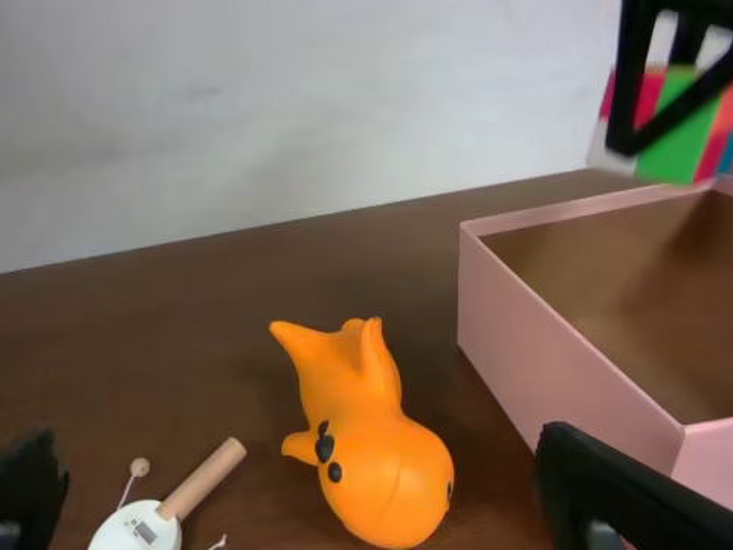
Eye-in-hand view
Prompt: For an arm entering from the left edge of the camera's view, which of the multicoloured cube near (x=694, y=153) or the orange toy near (x=379, y=457) is first in line?
Response: The orange toy

Prompt: In a NumPy image array indexed as img[row, col] with row 0 at the top, is the row index of the orange toy near (x=379, y=457) smaller than that of the multicoloured cube near (x=694, y=153)?
Response: No

Prompt: Viewing this image upside down (turned, not mirrored), which side of the multicoloured cube near (x=694, y=153) is the orange toy near (x=379, y=457) on, left or right?
Response: Right

